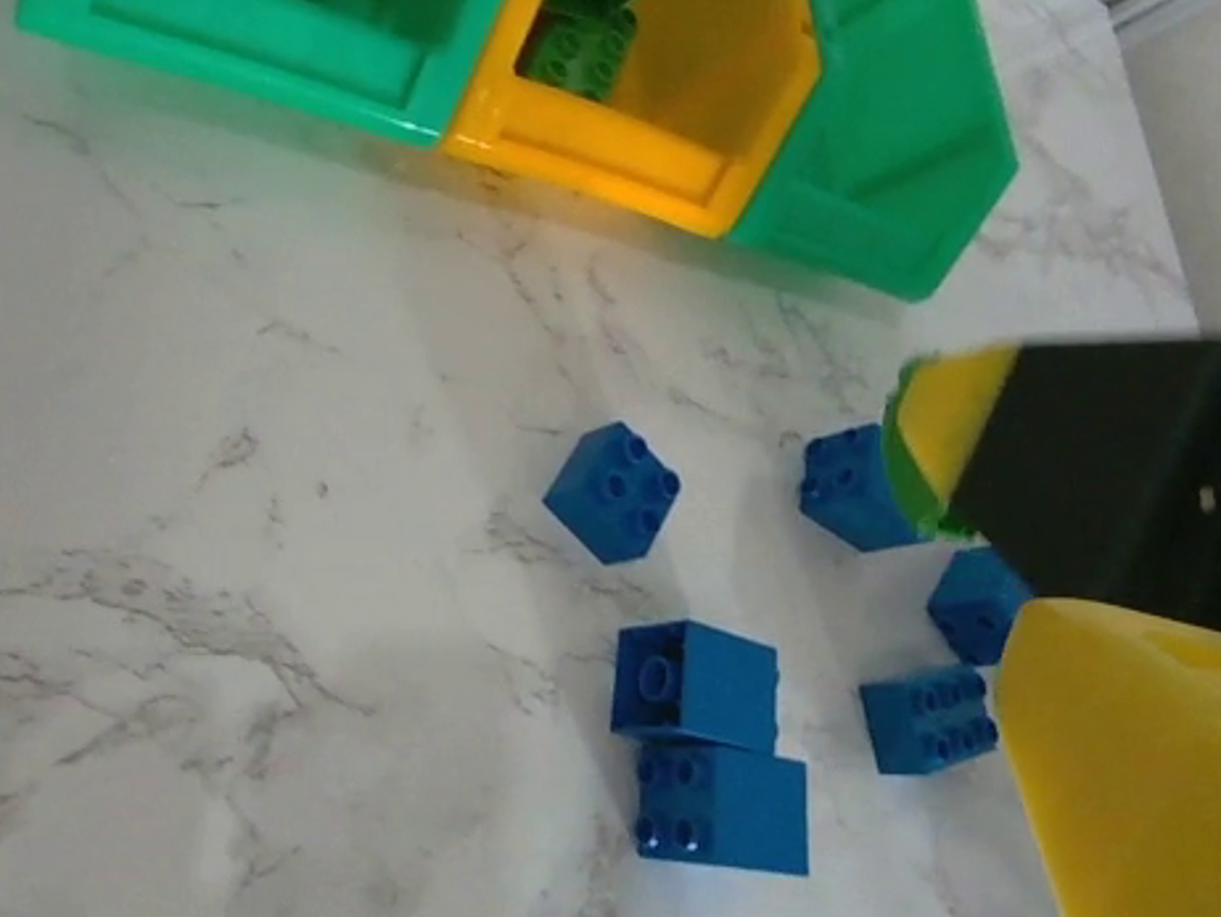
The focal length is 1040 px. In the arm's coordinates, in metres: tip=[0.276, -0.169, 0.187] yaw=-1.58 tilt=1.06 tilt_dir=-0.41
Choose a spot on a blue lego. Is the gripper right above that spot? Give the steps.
Blue lego: pixel (611, 495)
Where the gripper would land: (30, 717)
Error right in the image ≈ 0.150 m
Error up in the image ≈ 0.069 m
Image right, in the arm's axes = (cos(yaw), sin(yaw)) = (cos(-1.58), sin(-1.58)) = (-0.009, -1.000)
Image up, in the arm's axes = (-sin(yaw), cos(yaw)) = (1.000, -0.009)
Move = error right · image right + error up · image up = 0.150 · (-0.009, -1.000) + 0.069 · (1.000, -0.009) = (0.068, -0.151) m
New position = tip + move = (0.276, -0.169) + (0.068, -0.151) = (0.344, -0.320) m
Length of the move = √(0.068² + (-0.151)²) = 0.166 m
Lined up (within 0.02 m)? 0.166 ≥ 0.02, so no
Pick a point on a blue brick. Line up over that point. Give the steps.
Blue brick: pixel (722, 807)
Where the gripper would land: (30, 717)
Error right in the image ≈ 0.181 m
Error up in the image ≈ -0.017 m
Image right, in the arm's axes = (cos(yaw), sin(yaw)) = (cos(-1.58), sin(-1.58)) = (-0.009, -1.000)
Image up, in the arm's axes = (-sin(yaw), cos(yaw)) = (1.000, -0.009)
Move = error right · image right + error up · image up = 0.181 · (-0.009, -1.000) + (-0.017) · (1.000, -0.009) = (-0.019, -0.181) m
New position = tip + move = (0.276, -0.169) + (-0.019, -0.181) = (0.257, -0.350) m
Length of the move = √((-0.019)² + (-0.181)²) = 0.182 m
Lined up already (within 0.02 m)? 0.182 ≥ 0.02, so no
